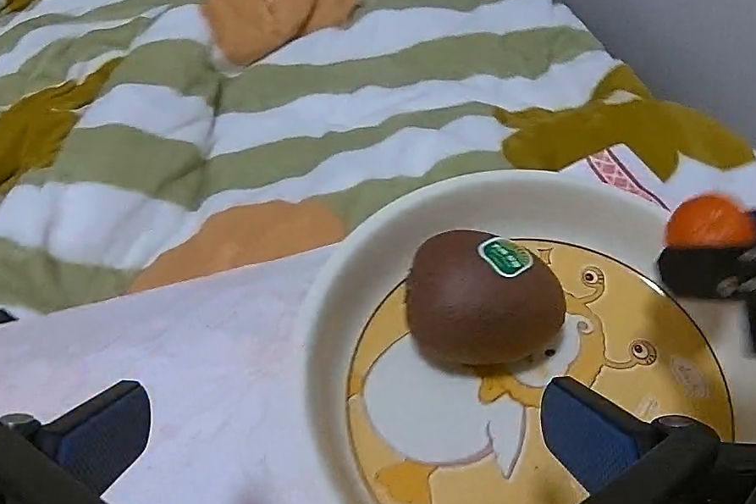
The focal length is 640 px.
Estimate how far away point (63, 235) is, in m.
0.490
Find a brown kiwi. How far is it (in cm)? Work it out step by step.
Pixel: (483, 301)
Edge pixels: (485, 232), (485, 363)
Size in pixels = 363 - 232 = 131 px
Real size ≈ 4.9 cm
Depth = focal length * real size / size in pixels = 640 * 4.9 / 131 = 23.9 cm
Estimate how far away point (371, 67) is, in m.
0.704
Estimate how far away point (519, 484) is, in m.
0.213
